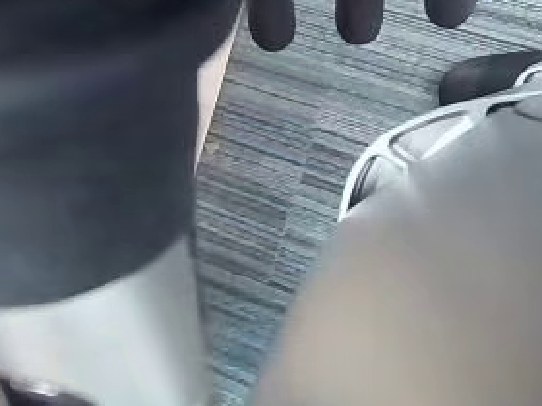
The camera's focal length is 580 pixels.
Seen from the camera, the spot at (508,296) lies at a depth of 8cm.
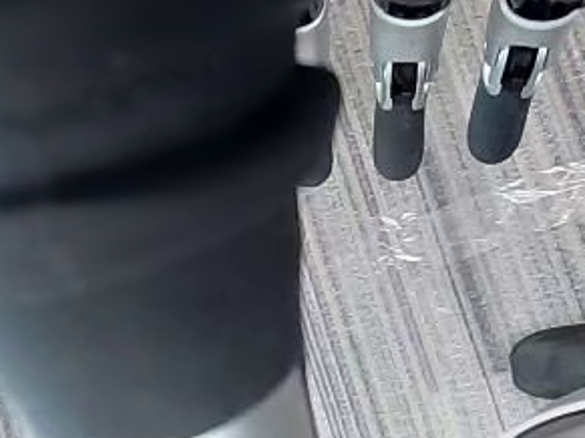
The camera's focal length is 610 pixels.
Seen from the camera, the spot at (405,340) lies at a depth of 58cm.
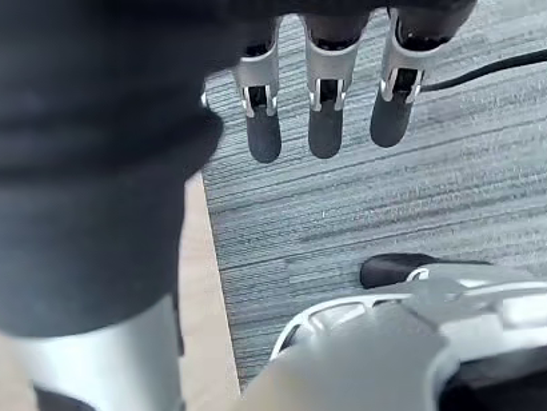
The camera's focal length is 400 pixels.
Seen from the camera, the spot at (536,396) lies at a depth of 6cm.
